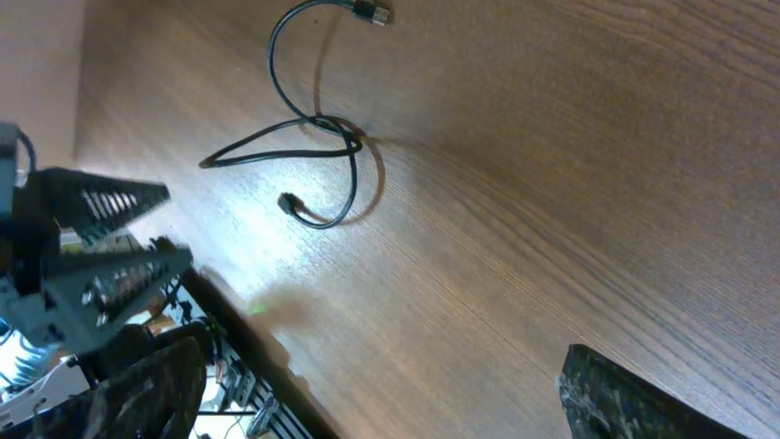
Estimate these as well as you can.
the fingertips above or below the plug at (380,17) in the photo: below
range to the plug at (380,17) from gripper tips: 34.3 cm
